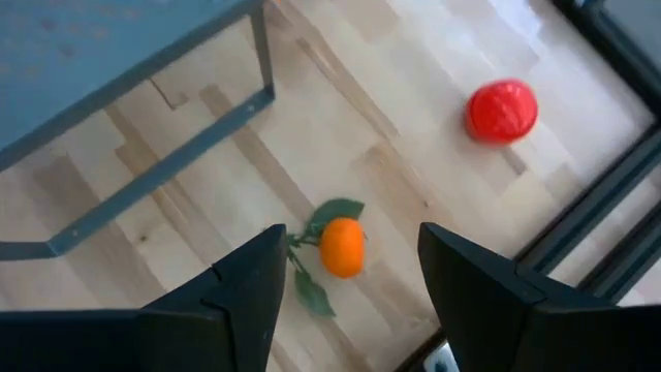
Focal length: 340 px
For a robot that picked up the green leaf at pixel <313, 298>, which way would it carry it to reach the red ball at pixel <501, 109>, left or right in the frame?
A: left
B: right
B: right
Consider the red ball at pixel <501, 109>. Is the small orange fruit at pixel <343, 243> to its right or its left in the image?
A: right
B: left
B: left
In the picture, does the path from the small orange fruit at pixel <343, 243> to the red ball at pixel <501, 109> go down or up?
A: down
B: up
B: up
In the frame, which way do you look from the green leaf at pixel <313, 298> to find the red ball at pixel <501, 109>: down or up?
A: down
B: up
B: up
